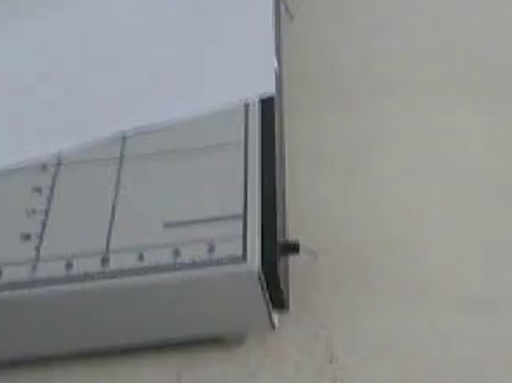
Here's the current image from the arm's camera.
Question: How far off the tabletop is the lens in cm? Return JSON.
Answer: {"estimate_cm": 21.2}

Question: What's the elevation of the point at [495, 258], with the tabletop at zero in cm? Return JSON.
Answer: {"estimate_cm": 0.0}

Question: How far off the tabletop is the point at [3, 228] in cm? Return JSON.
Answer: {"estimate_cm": 3.8}

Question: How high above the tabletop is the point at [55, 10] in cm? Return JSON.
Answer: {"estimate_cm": 3.8}

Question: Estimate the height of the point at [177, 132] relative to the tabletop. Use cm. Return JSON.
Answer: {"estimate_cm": 3.7}

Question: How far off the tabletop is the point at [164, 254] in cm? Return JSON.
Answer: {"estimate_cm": 3.7}

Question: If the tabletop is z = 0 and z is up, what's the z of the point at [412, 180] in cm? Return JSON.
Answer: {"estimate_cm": 0.0}

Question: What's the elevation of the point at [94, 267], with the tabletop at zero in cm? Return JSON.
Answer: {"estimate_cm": 3.8}

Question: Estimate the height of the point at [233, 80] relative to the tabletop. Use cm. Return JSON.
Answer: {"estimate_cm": 3.8}

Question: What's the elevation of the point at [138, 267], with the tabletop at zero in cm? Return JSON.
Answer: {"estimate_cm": 3.8}

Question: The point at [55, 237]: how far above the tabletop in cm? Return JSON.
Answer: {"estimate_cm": 3.8}

